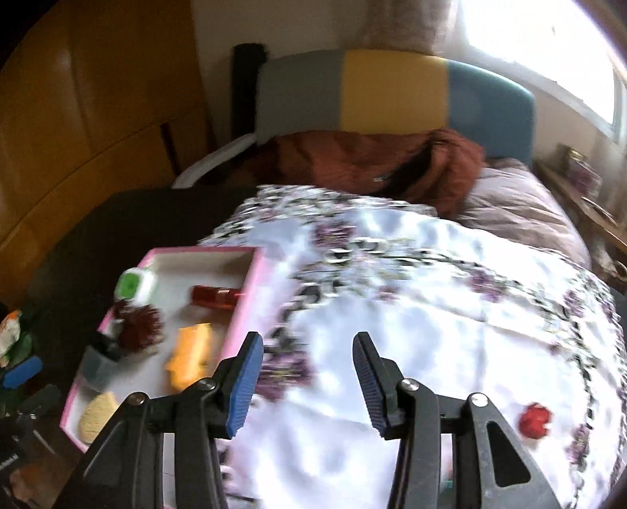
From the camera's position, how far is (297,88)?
789mm

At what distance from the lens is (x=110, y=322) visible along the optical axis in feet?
0.730

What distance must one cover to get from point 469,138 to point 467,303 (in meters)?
0.705

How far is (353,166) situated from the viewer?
2.047ft

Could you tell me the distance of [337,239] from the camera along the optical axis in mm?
343

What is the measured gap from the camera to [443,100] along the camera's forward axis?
2.049 feet

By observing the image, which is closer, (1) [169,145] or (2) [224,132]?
(1) [169,145]

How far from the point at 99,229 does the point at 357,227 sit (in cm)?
65.2

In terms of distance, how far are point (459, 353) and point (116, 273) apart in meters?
0.516

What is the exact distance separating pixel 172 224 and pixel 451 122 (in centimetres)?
87.0

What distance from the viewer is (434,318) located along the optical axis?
0.788 ft

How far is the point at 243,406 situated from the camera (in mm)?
72

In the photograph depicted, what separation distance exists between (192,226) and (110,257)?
19.4cm

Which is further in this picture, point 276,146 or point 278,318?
point 276,146

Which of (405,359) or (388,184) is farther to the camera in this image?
(388,184)

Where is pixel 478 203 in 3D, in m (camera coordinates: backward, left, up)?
(-0.481, -0.393, 0.130)

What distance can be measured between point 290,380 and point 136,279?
8.64 inches

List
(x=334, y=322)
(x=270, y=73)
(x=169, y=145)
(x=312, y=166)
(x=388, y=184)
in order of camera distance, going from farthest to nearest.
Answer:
(x=169, y=145), (x=270, y=73), (x=312, y=166), (x=388, y=184), (x=334, y=322)

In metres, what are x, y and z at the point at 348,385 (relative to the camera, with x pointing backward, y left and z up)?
(-0.192, -0.031, -0.115)

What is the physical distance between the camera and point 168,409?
0.058 m

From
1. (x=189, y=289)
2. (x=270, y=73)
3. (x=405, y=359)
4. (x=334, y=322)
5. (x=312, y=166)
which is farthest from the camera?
(x=270, y=73)

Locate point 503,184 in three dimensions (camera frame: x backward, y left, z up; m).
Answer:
(-0.479, -0.496, 0.194)

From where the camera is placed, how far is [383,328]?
0.235m
